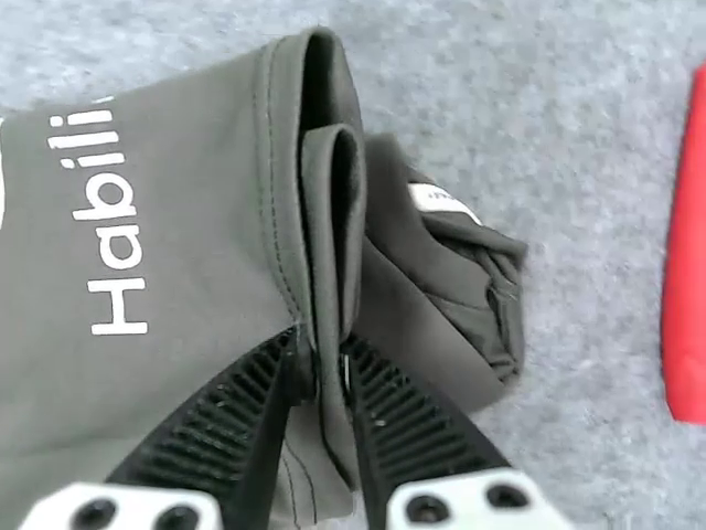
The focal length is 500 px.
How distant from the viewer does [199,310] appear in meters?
0.155

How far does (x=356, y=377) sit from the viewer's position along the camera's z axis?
10.7 centimetres

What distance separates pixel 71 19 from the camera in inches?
7.03

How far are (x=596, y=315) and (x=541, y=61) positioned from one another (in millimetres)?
105

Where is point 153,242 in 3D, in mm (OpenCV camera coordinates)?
(-59, -5, 158)

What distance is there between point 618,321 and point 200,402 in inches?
7.16

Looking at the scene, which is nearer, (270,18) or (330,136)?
(330,136)

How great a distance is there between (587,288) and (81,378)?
0.628 ft

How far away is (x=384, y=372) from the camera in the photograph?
0.107 meters

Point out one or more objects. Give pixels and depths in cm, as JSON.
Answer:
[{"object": "dark olive-grey cotton shirt", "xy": [167, 276], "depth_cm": 15.7}]

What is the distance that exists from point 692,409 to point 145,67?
24.5 centimetres

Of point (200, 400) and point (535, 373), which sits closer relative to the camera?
point (200, 400)

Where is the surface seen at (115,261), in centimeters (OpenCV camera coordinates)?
(-7.2, 0.1, 16.0)

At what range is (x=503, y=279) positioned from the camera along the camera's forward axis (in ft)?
0.569

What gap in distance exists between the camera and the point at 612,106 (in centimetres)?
20.1

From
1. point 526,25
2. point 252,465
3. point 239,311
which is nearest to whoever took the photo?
point 252,465

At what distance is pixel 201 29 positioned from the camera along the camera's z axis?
182mm

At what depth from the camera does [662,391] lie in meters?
0.216
